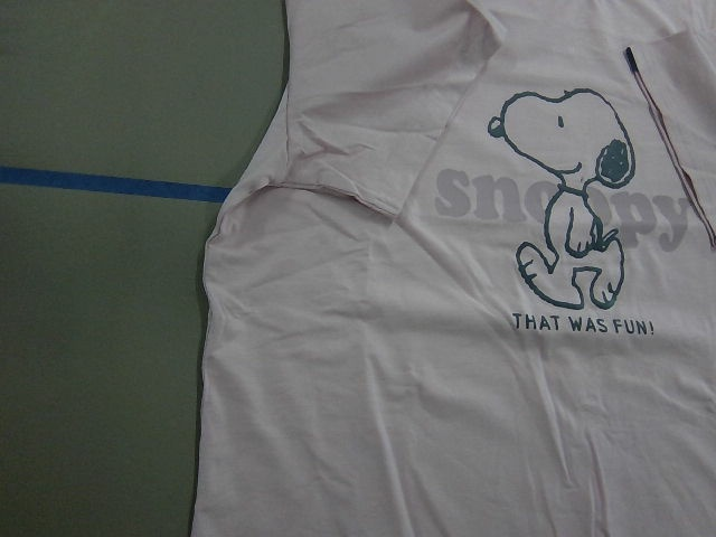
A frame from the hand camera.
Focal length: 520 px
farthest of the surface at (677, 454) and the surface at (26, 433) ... surface at (677, 454)
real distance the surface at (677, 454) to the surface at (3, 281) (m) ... 0.442
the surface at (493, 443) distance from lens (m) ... 0.332
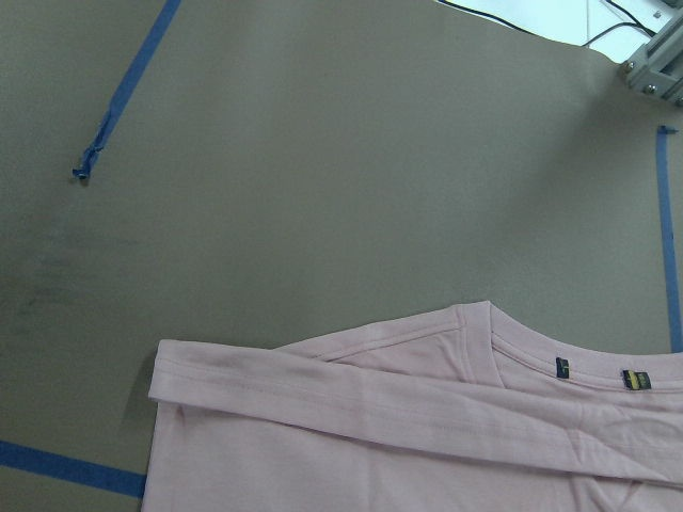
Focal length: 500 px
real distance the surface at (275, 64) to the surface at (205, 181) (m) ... 0.112
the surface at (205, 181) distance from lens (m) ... 0.314
